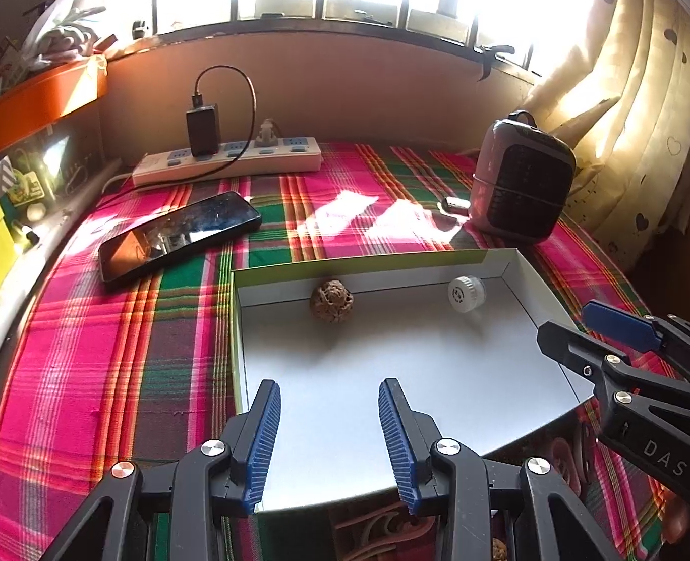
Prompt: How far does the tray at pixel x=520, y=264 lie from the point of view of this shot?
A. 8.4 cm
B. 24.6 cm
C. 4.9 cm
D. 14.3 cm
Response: B. 24.6 cm

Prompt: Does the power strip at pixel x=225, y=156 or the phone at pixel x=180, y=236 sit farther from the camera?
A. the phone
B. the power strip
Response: B. the power strip

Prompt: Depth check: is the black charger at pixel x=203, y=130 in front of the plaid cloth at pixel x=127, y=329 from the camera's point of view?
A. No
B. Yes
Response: A. No

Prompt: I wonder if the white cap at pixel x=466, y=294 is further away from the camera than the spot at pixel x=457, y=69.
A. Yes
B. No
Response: B. No

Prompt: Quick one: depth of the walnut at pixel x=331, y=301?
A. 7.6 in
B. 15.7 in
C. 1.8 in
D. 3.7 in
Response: A. 7.6 in

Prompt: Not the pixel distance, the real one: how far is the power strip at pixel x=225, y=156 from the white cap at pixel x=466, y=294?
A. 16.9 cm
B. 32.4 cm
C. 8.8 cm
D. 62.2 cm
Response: B. 32.4 cm

